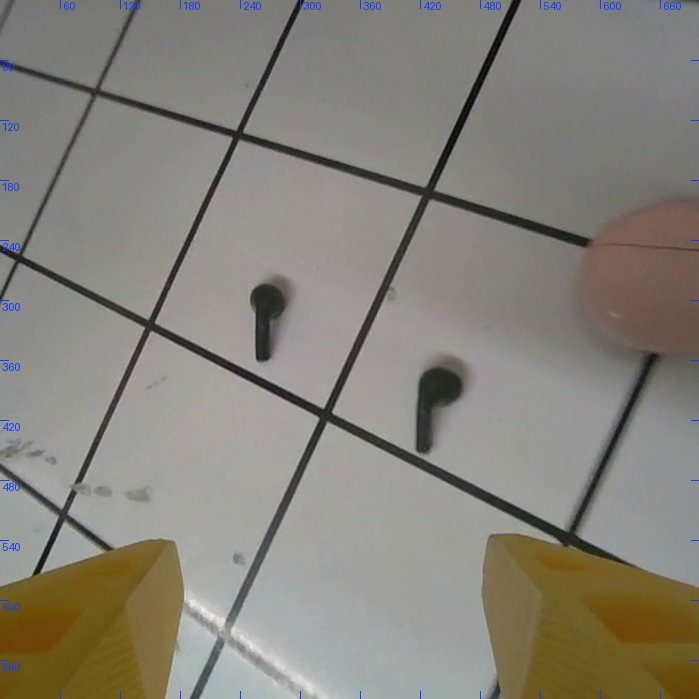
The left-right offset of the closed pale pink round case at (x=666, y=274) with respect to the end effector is 11 centimeters to the right.
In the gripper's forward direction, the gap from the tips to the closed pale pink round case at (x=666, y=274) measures 11 centimeters.
